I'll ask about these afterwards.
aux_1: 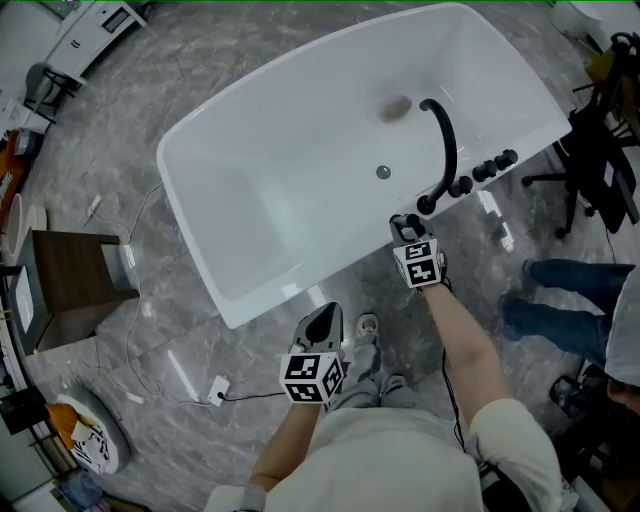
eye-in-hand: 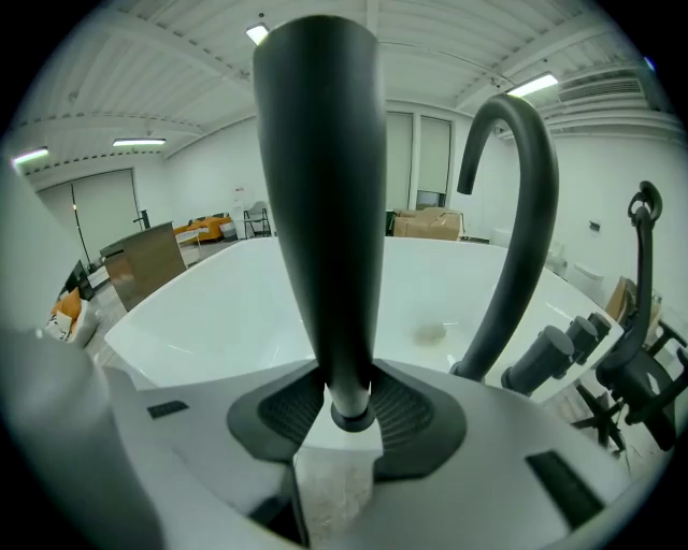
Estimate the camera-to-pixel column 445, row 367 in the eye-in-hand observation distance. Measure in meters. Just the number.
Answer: 0.622
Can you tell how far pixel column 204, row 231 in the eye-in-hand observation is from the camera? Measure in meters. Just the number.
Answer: 2.838
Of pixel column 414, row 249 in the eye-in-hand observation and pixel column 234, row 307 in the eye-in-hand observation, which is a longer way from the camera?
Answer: pixel column 414, row 249 in the eye-in-hand observation
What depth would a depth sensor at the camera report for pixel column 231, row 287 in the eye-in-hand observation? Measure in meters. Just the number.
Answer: 0.593
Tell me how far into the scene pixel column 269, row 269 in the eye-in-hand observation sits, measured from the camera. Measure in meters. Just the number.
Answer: 0.756
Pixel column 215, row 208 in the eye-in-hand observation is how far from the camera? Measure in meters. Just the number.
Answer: 3.229
